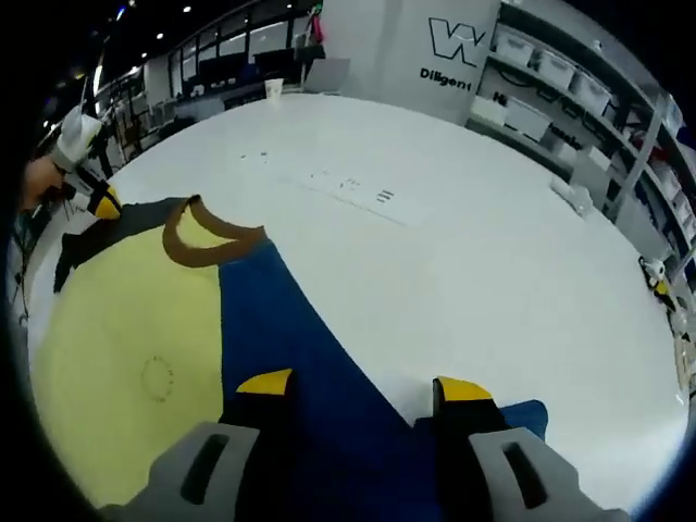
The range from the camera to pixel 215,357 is 11.6 cm.
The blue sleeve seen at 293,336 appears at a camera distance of 13.3 cm.
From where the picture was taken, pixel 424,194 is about 25.6 cm away.
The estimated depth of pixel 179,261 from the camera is 15.5 cm.
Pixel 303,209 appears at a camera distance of 21.4 cm.
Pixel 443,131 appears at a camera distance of 48.8 cm.
